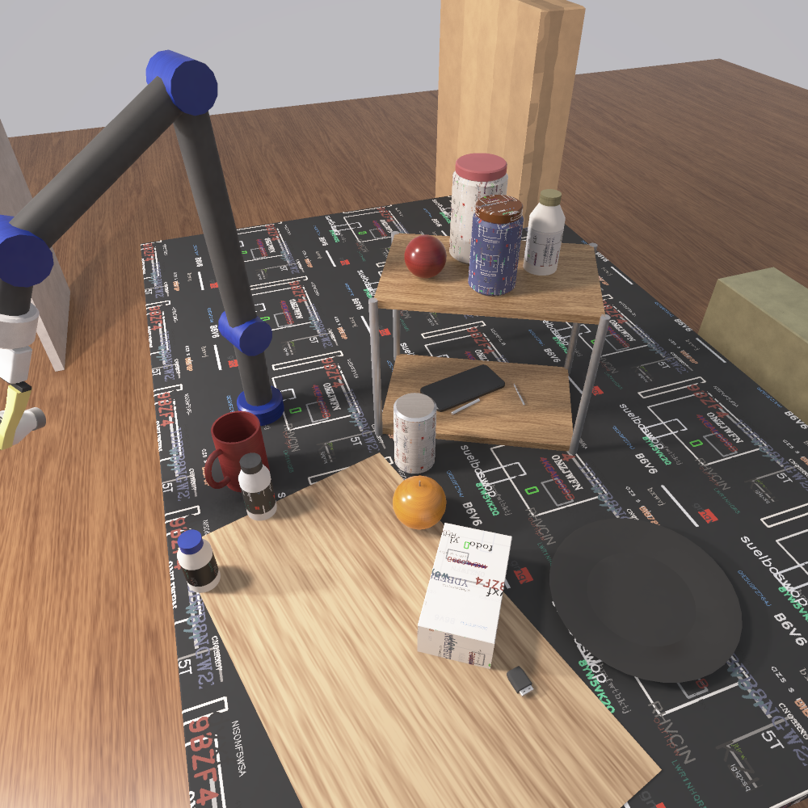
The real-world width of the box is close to 9.2 centimetres.
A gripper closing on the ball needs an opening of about 6.0 centimetres.
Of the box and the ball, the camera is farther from the ball.
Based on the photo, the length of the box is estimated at 16.7 centimetres.
